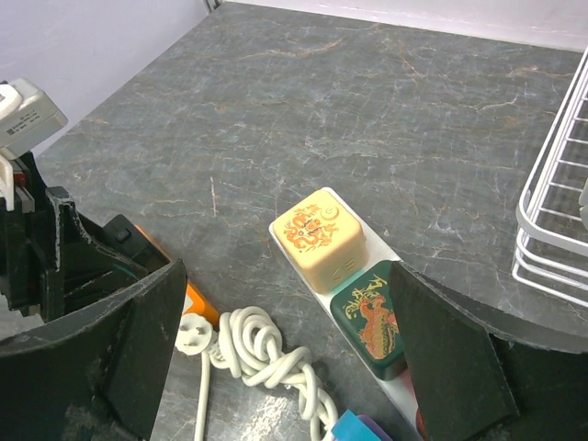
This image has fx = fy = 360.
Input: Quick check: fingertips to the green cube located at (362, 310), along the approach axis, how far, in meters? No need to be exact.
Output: 0.03 meters or so.
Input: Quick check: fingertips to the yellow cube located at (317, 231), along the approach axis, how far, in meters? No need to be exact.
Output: 0.09 meters or so.
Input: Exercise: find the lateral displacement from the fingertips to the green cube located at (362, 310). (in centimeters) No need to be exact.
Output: Something like 5 centimeters to the right.
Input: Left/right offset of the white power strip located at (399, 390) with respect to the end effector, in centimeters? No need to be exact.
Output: Roughly 8 centimeters to the right.
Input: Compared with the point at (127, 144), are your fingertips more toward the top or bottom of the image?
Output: The fingertips are nearer the bottom of the image than the point at (127, 144).
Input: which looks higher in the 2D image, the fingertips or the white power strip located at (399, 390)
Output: In the 2D image, the fingertips appear higher than the white power strip located at (399, 390).
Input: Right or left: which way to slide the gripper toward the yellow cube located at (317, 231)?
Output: My answer: right.
